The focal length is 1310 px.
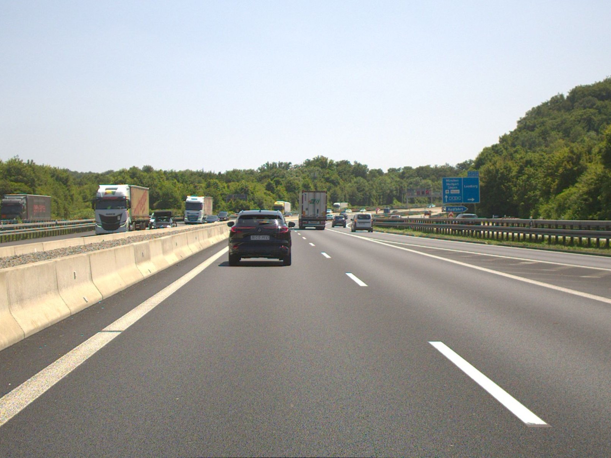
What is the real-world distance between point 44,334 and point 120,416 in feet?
20.8

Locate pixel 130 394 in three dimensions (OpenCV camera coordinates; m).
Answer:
(-1.44, 1.36, 10.76)

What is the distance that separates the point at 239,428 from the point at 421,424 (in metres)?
1.33

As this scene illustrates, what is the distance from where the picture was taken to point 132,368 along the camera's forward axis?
12.6 m

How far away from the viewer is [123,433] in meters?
8.96

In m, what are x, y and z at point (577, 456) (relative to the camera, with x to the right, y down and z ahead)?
(1.69, 1.41, 8.17)

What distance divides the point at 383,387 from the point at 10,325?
16.7ft

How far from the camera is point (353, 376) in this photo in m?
11.9

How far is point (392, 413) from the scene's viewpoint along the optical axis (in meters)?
9.80

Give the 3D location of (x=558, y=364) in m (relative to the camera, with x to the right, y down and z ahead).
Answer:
(2.53, 1.34, 13.11)

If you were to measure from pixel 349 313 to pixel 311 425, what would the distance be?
10010mm

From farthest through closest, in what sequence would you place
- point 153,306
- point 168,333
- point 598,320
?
point 153,306 > point 598,320 > point 168,333

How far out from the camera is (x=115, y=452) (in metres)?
8.20

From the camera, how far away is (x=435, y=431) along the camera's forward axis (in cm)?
893

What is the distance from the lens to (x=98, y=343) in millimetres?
14805

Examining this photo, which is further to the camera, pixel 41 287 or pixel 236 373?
pixel 41 287

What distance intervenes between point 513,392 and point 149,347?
4786 millimetres

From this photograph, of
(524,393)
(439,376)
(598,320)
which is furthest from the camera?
(598,320)

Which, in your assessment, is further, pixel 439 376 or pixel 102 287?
pixel 102 287

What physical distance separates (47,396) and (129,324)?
6.76 meters

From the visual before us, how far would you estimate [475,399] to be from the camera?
10.6 metres

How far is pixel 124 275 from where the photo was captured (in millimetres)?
24945
